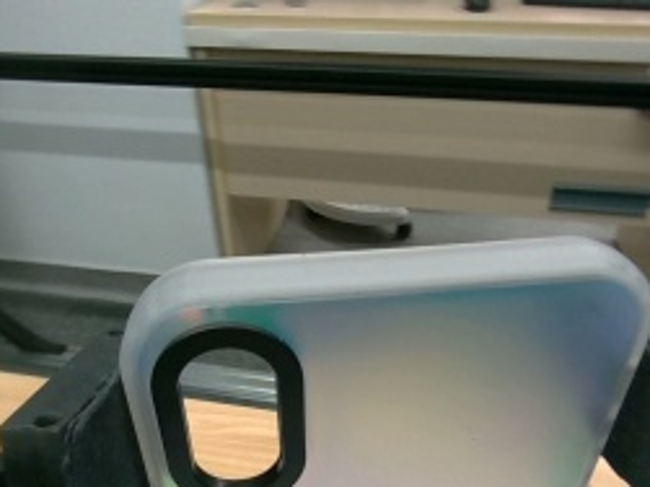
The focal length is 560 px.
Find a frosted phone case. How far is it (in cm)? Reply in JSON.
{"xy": [464, 345], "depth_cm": 7.3}
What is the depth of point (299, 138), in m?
1.31
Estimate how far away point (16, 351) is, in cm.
147.2
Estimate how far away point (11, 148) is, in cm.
144.4
